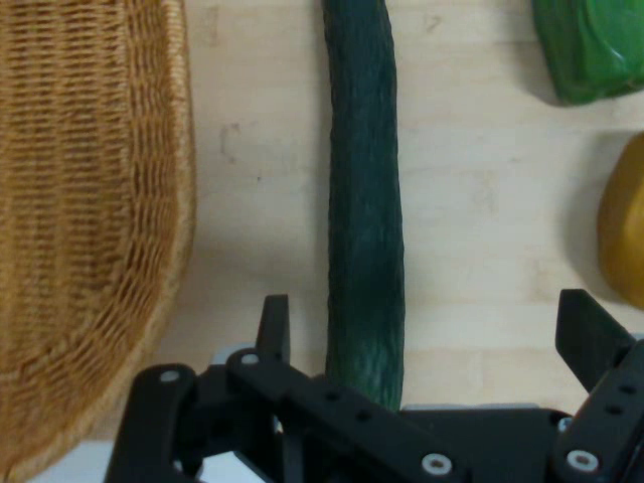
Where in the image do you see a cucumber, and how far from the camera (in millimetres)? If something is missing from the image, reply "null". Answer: [364, 220], 299 mm
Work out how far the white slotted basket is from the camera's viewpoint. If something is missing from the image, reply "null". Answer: null
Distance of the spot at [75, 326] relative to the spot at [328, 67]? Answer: 197 mm
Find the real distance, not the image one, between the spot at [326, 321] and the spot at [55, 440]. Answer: 142 mm
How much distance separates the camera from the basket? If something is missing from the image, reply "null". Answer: 332 mm
